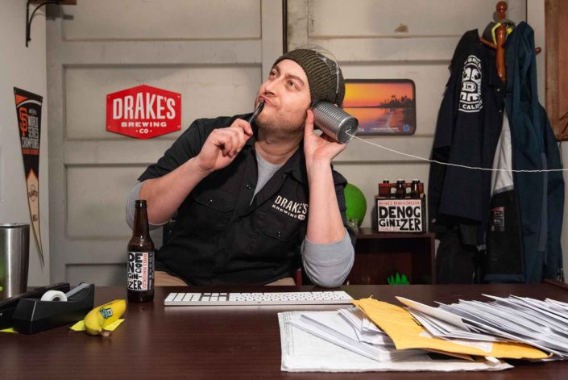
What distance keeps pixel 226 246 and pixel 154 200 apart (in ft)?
0.90

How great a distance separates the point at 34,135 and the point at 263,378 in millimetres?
2192

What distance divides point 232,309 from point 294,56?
0.95 metres

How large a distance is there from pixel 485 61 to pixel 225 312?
2.13 metres

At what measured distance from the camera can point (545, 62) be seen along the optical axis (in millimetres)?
2768

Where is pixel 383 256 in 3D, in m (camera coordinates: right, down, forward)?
(0.52, 0.34, 2.81)

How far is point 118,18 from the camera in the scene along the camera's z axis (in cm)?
282

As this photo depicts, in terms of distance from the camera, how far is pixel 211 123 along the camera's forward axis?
72.3 inches

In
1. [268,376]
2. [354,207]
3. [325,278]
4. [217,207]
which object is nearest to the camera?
[268,376]

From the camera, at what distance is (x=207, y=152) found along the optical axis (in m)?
1.48

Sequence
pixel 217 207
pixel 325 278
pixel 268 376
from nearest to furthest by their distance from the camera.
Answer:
pixel 268 376, pixel 325 278, pixel 217 207

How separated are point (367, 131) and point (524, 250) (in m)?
0.95

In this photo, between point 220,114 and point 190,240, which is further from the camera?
point 220,114

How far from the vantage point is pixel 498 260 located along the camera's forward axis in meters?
2.56

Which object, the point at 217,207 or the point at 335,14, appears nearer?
the point at 217,207

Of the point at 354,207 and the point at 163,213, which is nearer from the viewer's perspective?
the point at 163,213

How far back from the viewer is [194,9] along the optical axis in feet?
9.27

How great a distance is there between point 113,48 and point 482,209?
2.02 m

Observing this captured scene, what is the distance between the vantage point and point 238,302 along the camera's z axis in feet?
3.74

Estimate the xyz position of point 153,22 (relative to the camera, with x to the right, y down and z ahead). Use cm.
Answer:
(-68, -87, 283)

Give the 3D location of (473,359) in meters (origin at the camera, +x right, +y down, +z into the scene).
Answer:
(0.27, 0.24, 0.77)

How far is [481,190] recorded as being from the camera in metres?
2.63

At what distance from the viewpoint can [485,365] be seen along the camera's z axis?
75 cm
